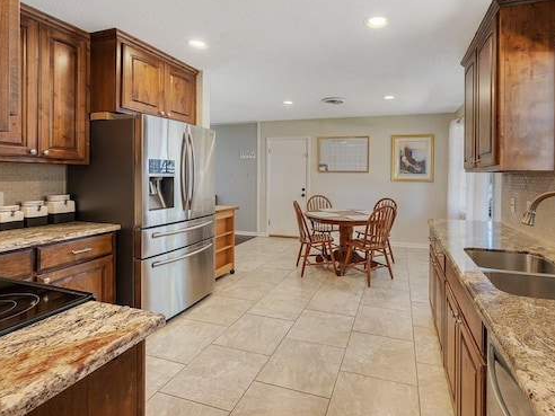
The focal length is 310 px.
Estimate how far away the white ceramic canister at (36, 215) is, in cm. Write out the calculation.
Endpoints: (20, 209), (48, 209)
Real span ≈ 19.4 cm
Apparent span = 48 − 20 = 28 px
Depth = focal length × real span / apparent span = 310 × 19.4 / 28 = 214.8 cm
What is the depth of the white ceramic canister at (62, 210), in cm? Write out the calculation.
Endpoints: (46, 204), (75, 204)
Real span ≈ 22.4 cm
Apparent span = 75 − 46 = 29 px
Depth = focal length × real span / apparent span = 310 × 22.4 / 29 = 239.4 cm
